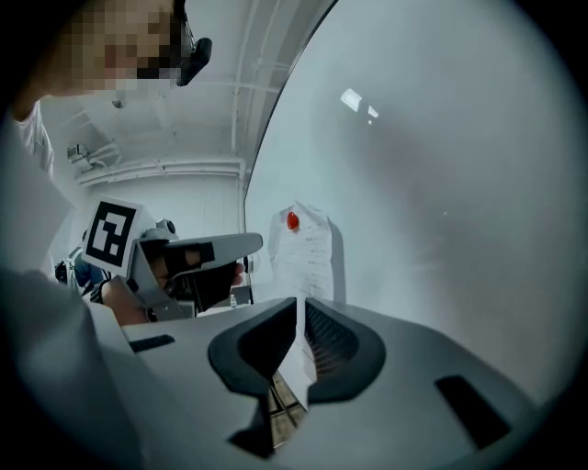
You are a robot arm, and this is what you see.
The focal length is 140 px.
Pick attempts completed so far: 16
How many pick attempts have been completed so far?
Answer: 16 attempts
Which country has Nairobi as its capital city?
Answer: Kenya
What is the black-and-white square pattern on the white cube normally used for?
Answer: It is normally used as a marker that cameras can detect to track position and orientation.
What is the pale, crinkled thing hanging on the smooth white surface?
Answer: A sheet of paper
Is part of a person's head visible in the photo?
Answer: Yes, part of a person's head is visible at the upper left.
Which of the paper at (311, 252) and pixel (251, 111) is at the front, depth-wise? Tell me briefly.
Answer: Looks like the paper at (311, 252).
